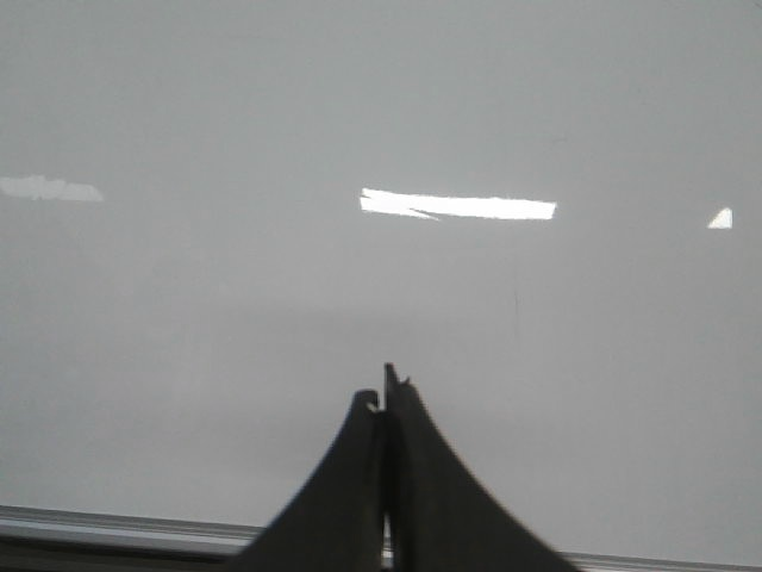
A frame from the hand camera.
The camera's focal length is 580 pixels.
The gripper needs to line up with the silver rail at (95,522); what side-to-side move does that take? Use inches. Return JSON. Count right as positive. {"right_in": -7.3}
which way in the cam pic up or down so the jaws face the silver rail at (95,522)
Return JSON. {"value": "down"}
